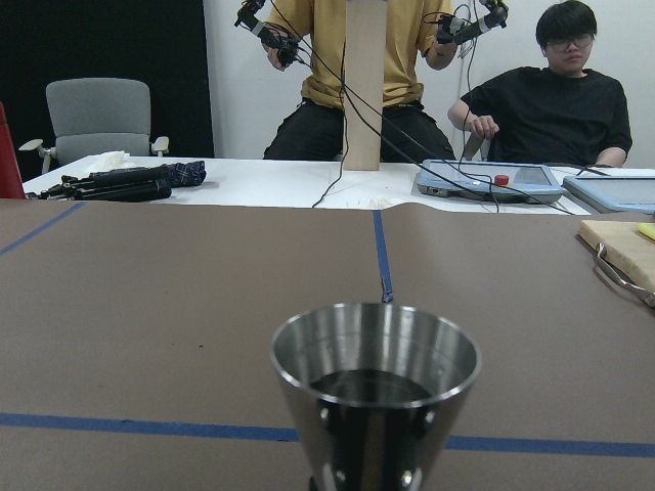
Estimate the camera's range to the point at (469, 87). -> 235.1 centimeters
How much distance separates the camera from the point at (354, 460)? -> 16.8 centimeters
How far does the point at (375, 127) sit from the point at (169, 45)? -> 143.1 centimeters
How far is the point at (375, 127) from me, looking through this camera? -> 118.3 centimeters
Is the point at (360, 49) less than 50 centimeters away from where the picture was taken? (yes/no) -> no
In terms of depth, which comes first from the camera: the point at (362, 411) or the point at (169, 45)? -> the point at (362, 411)
